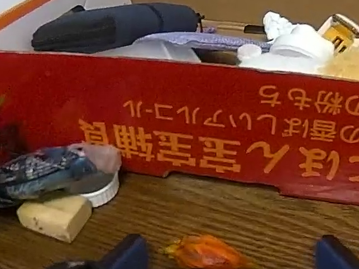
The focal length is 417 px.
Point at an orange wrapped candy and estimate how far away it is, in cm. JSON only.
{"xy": [210, 254], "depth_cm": 16.2}
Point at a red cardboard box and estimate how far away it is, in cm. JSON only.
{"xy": [260, 133], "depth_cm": 18.3}
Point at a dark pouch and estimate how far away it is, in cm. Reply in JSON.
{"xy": [115, 28], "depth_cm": 24.0}
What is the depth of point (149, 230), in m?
0.188
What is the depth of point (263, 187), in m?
0.213
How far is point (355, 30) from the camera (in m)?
0.249
